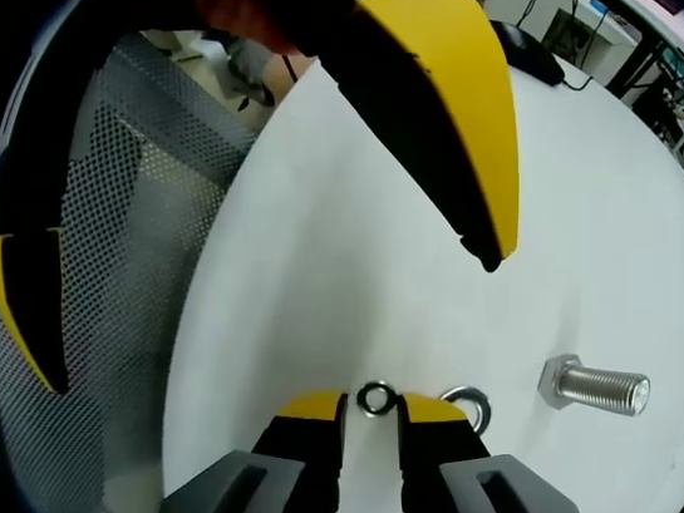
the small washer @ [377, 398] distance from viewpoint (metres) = 0.117
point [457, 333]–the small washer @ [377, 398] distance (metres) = 0.052
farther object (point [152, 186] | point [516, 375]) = point [152, 186]
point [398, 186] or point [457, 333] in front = point [457, 333]
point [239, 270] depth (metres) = 0.141
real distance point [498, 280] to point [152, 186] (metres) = 0.212
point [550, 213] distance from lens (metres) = 0.132
